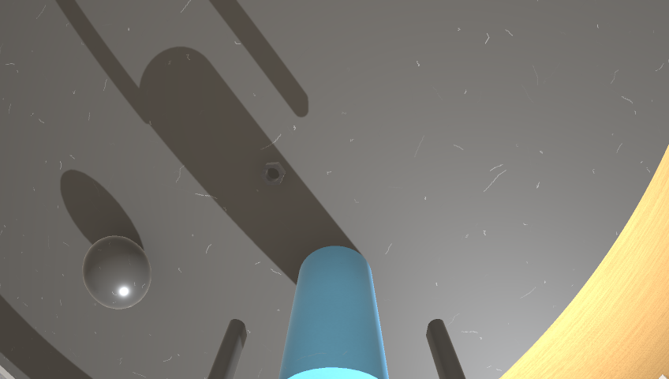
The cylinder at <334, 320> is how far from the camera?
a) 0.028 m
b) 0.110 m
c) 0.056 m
b
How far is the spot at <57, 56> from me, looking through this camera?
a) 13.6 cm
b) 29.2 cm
a
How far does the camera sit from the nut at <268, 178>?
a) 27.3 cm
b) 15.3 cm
b
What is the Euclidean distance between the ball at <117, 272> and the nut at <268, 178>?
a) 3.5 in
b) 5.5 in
a
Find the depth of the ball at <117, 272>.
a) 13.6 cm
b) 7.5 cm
a
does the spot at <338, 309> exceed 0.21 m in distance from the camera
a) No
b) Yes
a
